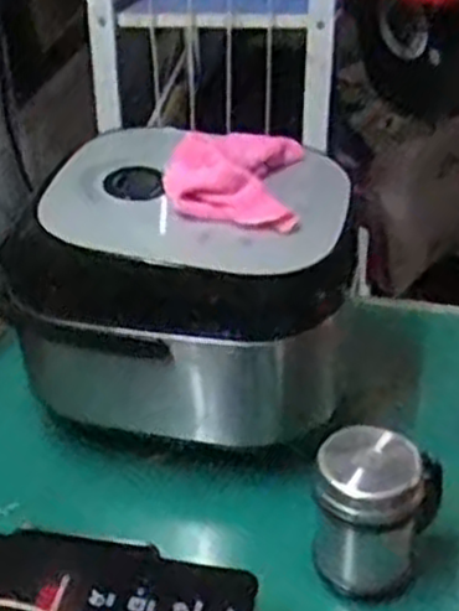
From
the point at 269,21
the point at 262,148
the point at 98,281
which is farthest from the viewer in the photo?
the point at 269,21

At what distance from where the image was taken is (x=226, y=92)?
1236 millimetres

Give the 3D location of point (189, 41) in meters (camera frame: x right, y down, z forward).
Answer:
(-0.052, -0.339, 1.202)

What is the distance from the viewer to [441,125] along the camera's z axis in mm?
1674

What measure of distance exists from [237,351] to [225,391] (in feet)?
0.16

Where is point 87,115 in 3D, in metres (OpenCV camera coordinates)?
(-0.200, -0.267, 1.316)

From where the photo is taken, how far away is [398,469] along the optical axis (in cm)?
77.8

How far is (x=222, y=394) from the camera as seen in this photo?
0.87 metres

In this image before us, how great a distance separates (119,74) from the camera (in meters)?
1.20

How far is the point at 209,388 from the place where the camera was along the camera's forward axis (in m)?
0.87

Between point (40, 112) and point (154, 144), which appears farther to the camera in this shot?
point (40, 112)

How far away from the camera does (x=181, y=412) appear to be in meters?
0.90

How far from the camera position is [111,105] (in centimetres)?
122.8

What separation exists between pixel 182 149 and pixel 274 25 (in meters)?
0.36

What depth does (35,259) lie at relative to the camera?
0.88m

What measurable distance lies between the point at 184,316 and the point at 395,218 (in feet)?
4.10

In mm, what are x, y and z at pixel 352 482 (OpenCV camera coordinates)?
(97, 140, 753)

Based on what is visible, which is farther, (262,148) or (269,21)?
(269,21)

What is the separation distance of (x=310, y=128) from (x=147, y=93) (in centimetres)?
22.2

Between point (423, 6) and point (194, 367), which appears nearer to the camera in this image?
point (194, 367)

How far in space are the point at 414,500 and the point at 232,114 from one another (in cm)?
63.9

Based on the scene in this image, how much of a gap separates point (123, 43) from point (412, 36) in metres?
0.48

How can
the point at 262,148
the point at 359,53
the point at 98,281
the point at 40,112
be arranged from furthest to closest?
the point at 359,53 > the point at 40,112 > the point at 262,148 > the point at 98,281
